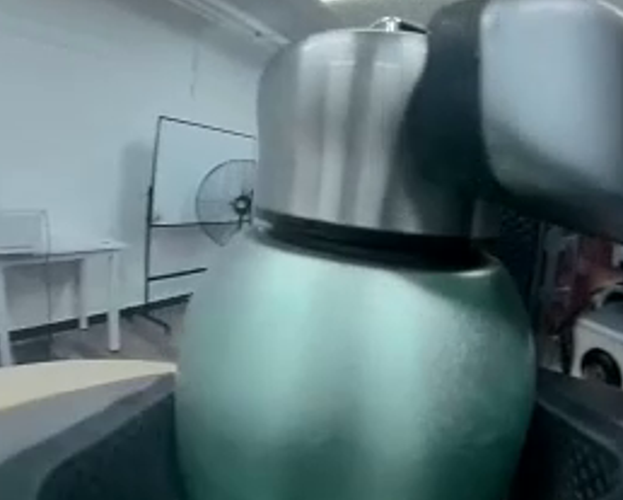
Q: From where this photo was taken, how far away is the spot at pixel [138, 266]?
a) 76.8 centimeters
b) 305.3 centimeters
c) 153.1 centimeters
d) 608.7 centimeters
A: b) 305.3 centimeters
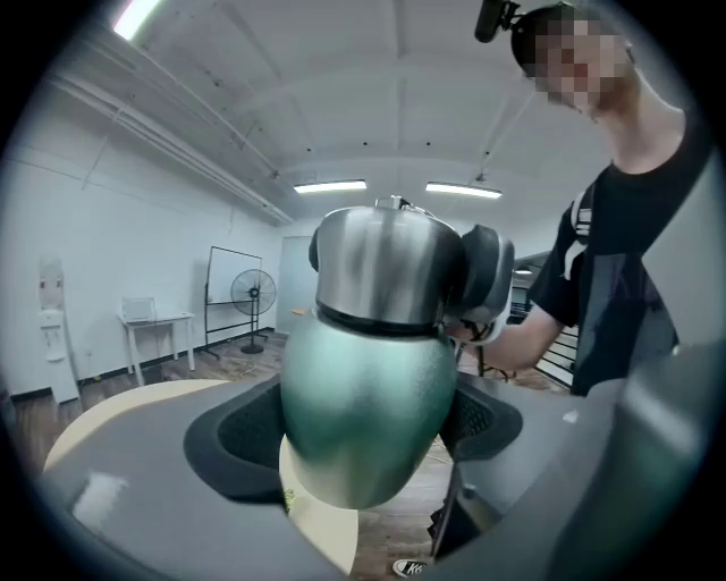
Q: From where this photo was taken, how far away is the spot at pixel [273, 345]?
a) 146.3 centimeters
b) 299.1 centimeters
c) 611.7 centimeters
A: b) 299.1 centimeters
